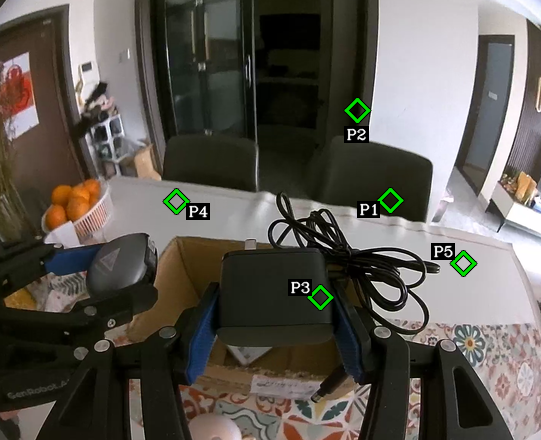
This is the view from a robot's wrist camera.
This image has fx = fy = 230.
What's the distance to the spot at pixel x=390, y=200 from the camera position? 27.1 in.
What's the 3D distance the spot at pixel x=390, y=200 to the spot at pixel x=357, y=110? 31.5 in.
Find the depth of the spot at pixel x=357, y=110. 47.8 in.
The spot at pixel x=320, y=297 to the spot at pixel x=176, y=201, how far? 24.1 in.
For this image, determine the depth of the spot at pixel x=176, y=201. 24.8 in.
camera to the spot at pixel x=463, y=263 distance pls 16.4 in.
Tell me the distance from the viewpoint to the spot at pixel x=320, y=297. 3.9 in.
